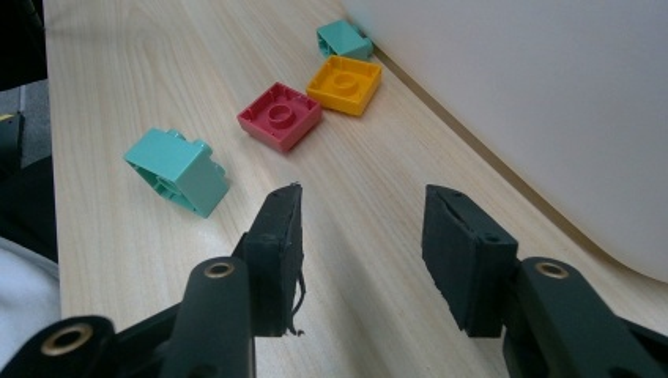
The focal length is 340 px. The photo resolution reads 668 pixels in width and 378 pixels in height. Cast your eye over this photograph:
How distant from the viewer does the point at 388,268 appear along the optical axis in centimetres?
14.0

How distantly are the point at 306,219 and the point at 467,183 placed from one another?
0.08 meters

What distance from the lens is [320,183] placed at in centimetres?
16.6

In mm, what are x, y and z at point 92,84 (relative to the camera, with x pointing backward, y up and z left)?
(-227, 70, 161)

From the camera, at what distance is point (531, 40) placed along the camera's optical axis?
109mm

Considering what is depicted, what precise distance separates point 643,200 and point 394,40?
13.0 centimetres

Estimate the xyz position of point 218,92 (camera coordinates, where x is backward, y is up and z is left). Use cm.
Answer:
(-21.0, 5.9, 7.1)

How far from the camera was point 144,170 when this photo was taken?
15.1 cm

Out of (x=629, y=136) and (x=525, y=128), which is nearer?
(x=629, y=136)

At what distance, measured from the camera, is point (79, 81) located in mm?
231

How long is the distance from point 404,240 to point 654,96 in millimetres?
91

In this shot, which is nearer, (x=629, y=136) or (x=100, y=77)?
(x=629, y=136)

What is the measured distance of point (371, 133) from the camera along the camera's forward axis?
0.592ft

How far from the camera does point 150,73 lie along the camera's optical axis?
8.95 inches

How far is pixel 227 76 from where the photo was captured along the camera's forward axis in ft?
0.71

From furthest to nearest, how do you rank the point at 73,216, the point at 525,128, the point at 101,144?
the point at 101,144 → the point at 73,216 → the point at 525,128

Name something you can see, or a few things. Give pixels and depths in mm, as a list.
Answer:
- orange brick (344, 84): 193 mm
- bin wall (534, 95): 118 mm
- teal brick (177, 169): 138 mm
- red brick (281, 115): 184 mm

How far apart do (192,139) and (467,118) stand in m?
0.14
